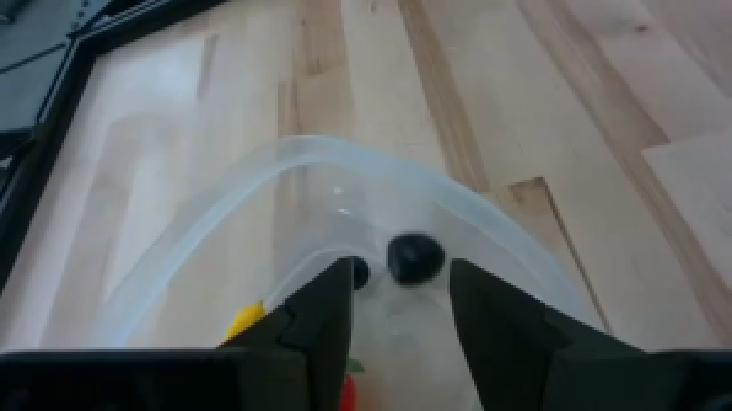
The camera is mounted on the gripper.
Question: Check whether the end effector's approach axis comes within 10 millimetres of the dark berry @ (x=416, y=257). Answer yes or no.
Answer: No

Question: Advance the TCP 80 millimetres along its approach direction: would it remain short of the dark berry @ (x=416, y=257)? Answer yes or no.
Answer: No

